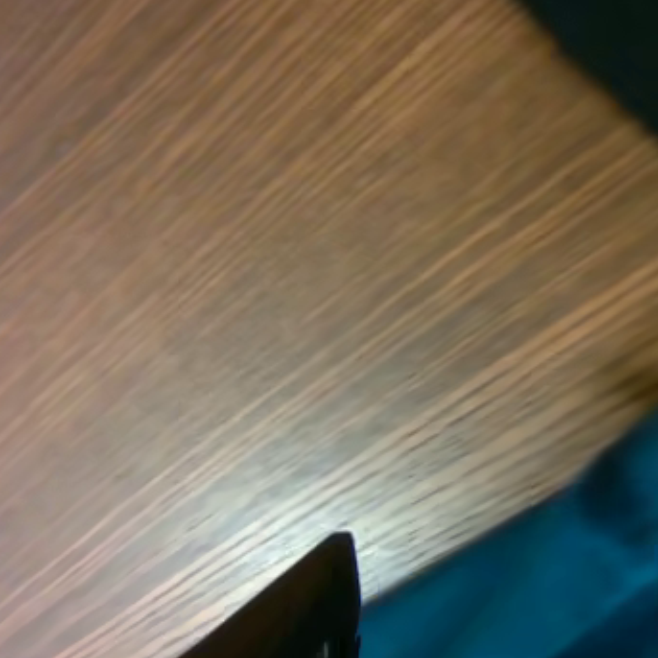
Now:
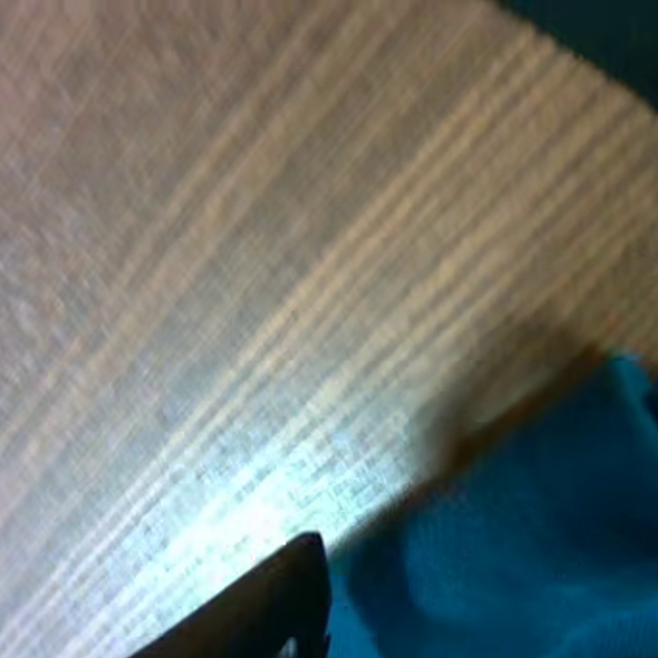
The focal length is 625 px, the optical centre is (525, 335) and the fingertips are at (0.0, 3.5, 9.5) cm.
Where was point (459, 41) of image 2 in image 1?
out of view
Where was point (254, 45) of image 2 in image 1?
[517, 179]
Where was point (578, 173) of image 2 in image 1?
out of view
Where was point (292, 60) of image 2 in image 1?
[544, 195]
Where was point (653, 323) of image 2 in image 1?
out of view
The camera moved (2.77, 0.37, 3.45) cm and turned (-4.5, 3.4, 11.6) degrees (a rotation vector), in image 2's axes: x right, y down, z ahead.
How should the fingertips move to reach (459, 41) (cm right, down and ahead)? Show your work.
Same point in image 1: out of view, so can't triangulate
Depth ≈ 9.8 cm
Right of the camera = (x - centre x) × depth / focal length = (459 - 525) × 9.8 / 625 = -1.0 cm
Down from the camera = (y - centre y) × depth / focal length = (41 - 335) × 9.8 / 625 = -4.6 cm
Offset = (right, down, depth) - fingertips = (-1.0, -4.6, 9.8) - (0.0, 3.5, 9.5) = (-1.0, -8.1, 0.3) cm
Is that point where the fingertips would close? no
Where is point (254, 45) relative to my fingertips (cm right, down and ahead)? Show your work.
Same point in image 1: (517, 179)
Lens distortion: small
Without the rotation = (517, 179) rotated by (4.5, -3.4, -11.6) degrees = (442, 134)
Disparity in x = 442 - 254 = 188 px
Pixels from centre = 442 - 525 = -83 px
Depth = (focal length × move right - pixels from centre × move ahead) / disparity = (625 × 2.77 - (-83) × 3.45) / 188 = (1731.25 - (-286.35)) / 188 = 2017.6 / 188 = 10.7 cm
Right of the camera = (x - centre x) × depth / focal length = (254 - 525) × 10.7 / 625 = -4.6 cm
Down from the camera = (y - centre y) × depth / focal length = (45 - 335) × 10.7 / 625 = -5.0 cm
Offset = (right, down, depth) - fingertips = (-4.6, -5.0, 10.7) - (0.0, 3.5, 9.5) = (-4.6, -8.5, 1.2) cm
Is that point where the fingertips would close? no
